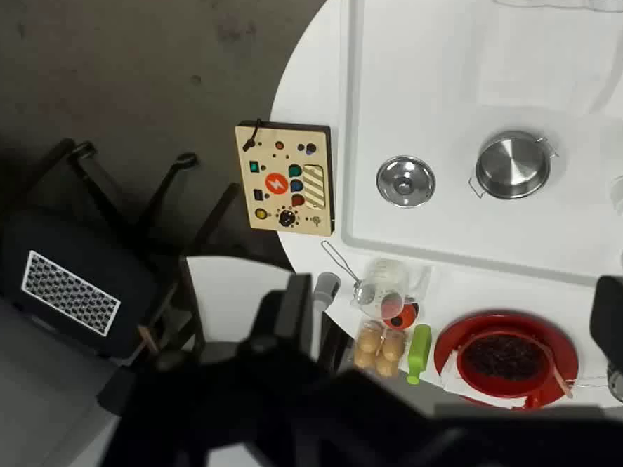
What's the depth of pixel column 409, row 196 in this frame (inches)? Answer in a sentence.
I'd estimate 32.6 inches.
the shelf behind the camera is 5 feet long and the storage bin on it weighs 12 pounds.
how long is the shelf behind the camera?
the shelf is 5 feet long.
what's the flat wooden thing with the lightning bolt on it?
a board of buttons and switches
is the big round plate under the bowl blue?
no, it's red
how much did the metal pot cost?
can't tell from the photo
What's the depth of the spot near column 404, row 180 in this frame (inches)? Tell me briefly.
Estimated at 32.0 inches.
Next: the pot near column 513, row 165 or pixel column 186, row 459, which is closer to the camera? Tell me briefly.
Going with pixel column 186, row 459.
